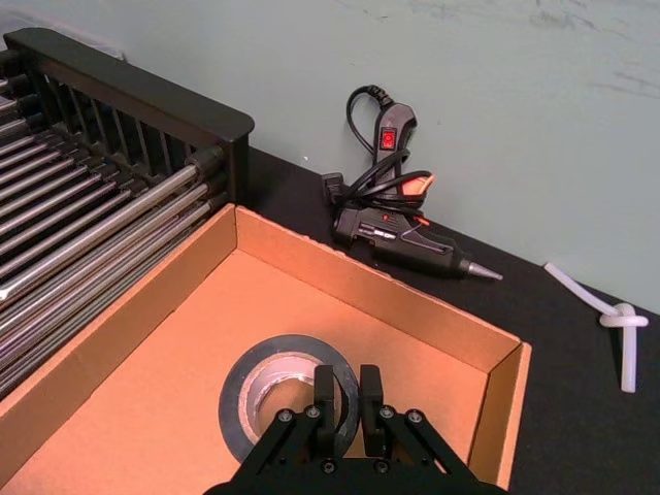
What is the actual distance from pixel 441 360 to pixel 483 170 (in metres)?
0.137

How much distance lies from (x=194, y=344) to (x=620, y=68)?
0.282 metres

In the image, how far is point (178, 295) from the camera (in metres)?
0.248

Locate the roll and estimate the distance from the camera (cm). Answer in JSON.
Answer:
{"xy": [290, 392], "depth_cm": 22.7}

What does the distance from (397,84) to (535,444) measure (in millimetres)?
240

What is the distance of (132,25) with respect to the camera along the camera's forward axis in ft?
1.191

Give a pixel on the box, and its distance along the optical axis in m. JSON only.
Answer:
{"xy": [308, 300], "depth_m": 0.272}

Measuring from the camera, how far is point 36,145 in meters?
0.327

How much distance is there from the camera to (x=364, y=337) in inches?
10.16

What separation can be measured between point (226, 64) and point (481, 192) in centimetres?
23.2

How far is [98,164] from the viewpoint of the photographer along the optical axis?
1.061ft

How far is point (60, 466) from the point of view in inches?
7.40

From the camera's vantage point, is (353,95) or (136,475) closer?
(136,475)

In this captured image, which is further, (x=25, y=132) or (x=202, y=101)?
(x=25, y=132)

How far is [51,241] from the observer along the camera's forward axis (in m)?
0.263

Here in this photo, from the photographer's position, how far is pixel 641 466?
22.2 centimetres

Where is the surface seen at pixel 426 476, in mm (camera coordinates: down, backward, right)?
(65, -116, 27)

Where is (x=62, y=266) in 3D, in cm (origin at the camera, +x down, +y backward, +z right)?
(0.6, -17.8, -11.9)

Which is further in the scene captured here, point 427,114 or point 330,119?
point 330,119
